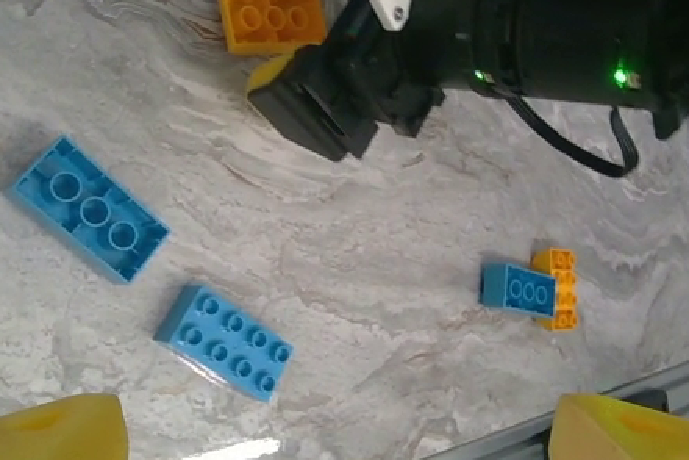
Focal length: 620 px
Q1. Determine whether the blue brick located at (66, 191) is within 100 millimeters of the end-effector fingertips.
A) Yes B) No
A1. B)

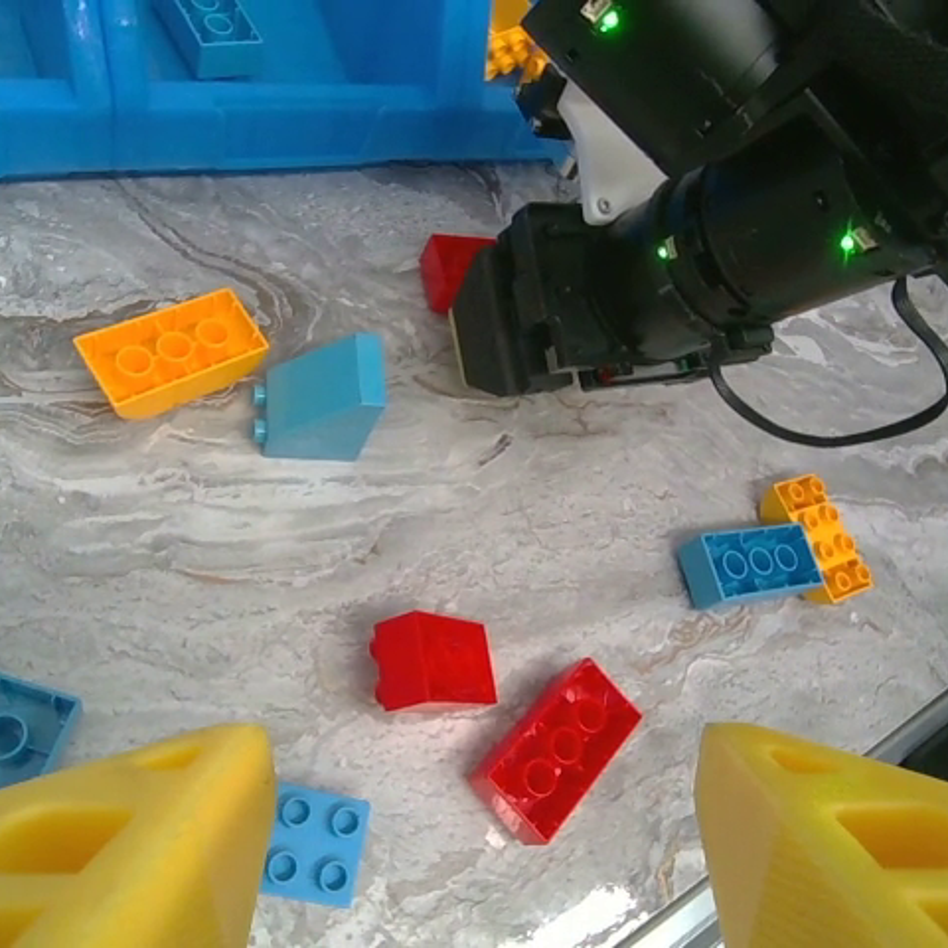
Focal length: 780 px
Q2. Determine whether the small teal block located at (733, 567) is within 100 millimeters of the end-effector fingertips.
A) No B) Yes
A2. A)

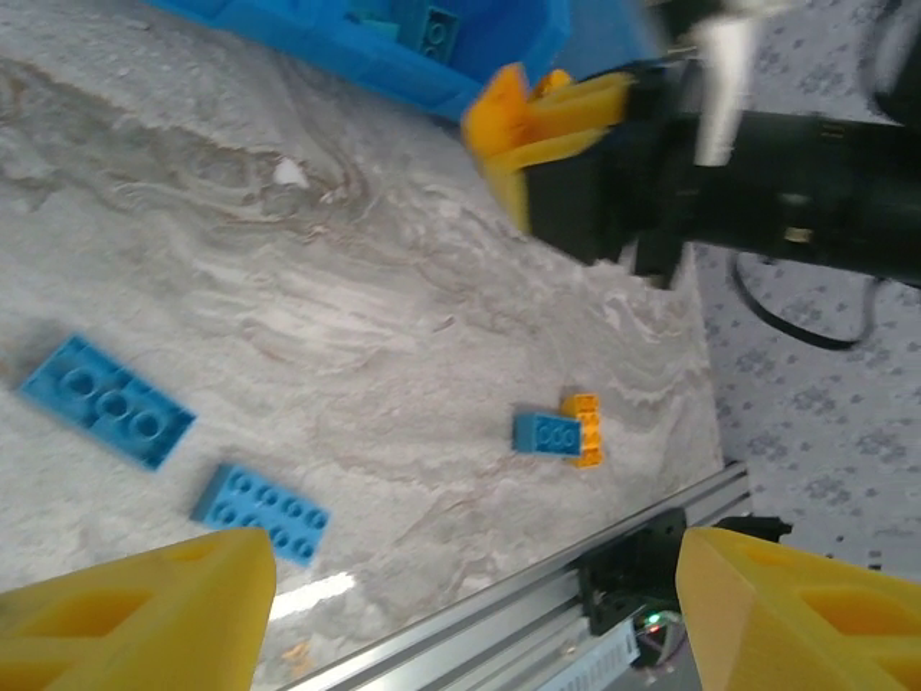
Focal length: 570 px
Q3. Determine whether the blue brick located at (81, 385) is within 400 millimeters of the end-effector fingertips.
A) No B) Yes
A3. B)

